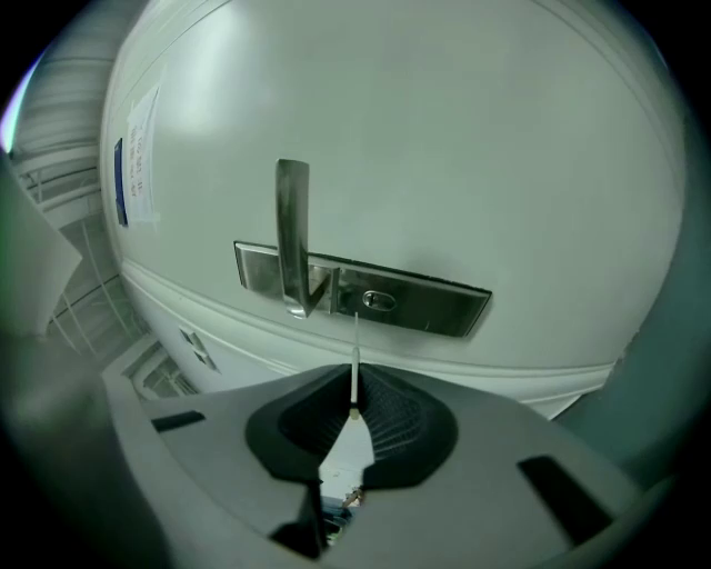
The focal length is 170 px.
[request] Give the depth of the steel lock plate seen at (439, 308) relative to the camera. Give it in centimetres.
[reply] 18.5 cm.
[request] Camera-to-lever handle seen at (293, 228) range (centimetres)?
[reply] 10.2 cm.
[request] Along the viewing direction, how far away is the surface at (343, 331) (centimetres)?
[reply] 23.7 cm.
[request] Compute the depth of the surface at (329, 221) in camera coordinates. Give it in centimetres.
[reply] 16.9 cm.
[request] For this image, is the camera closer to the surface at (381, 225) or not, when compared with the keyhole seen at (379, 301)?
[reply] Yes.
[request] What's the camera depth reading for the surface at (261, 245) (centimetres)?
[reply] 19.3 cm.
